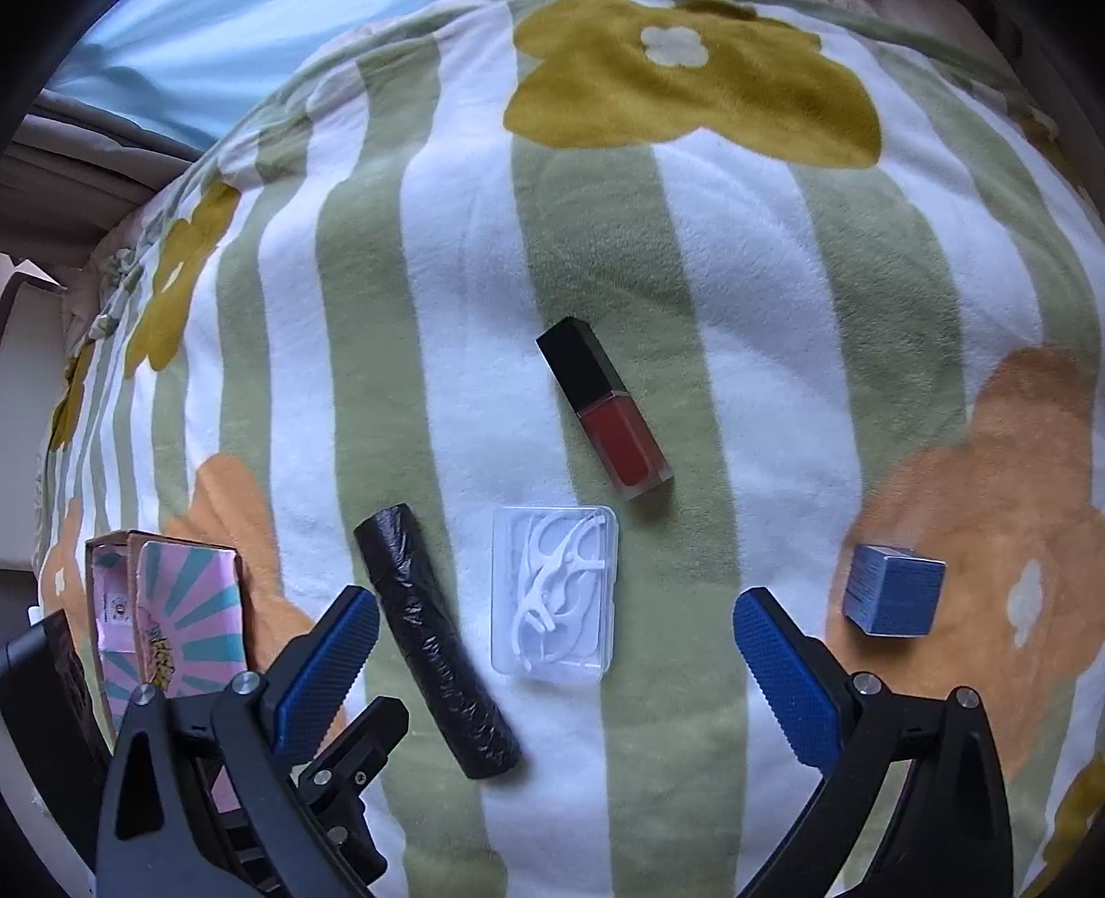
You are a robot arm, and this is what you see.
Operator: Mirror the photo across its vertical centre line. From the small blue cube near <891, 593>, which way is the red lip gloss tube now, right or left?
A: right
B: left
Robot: A
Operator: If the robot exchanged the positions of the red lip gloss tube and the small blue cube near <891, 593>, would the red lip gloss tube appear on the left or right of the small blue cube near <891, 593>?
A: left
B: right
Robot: B
